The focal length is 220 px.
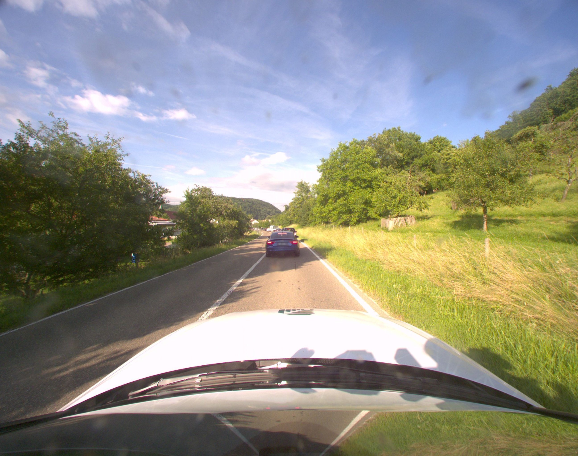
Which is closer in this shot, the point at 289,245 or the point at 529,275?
the point at 529,275

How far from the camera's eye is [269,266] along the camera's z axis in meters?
8.53

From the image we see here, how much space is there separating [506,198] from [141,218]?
686 inches

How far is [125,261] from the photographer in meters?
8.74

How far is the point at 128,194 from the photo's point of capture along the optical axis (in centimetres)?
887

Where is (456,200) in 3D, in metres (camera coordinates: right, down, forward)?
(8.72, -1.37, 11.56)

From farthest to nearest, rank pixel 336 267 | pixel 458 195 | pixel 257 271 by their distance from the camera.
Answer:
pixel 458 195
pixel 336 267
pixel 257 271

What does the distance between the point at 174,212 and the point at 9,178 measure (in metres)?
12.0

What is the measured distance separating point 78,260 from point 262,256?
715cm

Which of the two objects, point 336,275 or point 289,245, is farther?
point 289,245

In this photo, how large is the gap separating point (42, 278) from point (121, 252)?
226 cm

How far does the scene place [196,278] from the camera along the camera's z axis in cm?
671

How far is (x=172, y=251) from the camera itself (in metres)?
14.5

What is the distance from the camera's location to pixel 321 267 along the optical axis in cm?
832

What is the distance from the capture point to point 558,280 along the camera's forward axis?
3583mm

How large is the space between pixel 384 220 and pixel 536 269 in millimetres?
16085

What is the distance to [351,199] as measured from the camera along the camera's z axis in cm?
2693

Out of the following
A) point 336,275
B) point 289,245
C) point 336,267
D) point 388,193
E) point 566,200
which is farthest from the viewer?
point 388,193

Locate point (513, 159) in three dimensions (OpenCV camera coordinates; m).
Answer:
(10.76, -3.25, 10.56)

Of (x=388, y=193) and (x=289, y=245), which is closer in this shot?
(x=289, y=245)

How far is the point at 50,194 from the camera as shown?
21.3ft

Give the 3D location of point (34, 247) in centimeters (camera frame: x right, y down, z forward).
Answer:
(-710, 56, 593)

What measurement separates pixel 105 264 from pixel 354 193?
25509mm
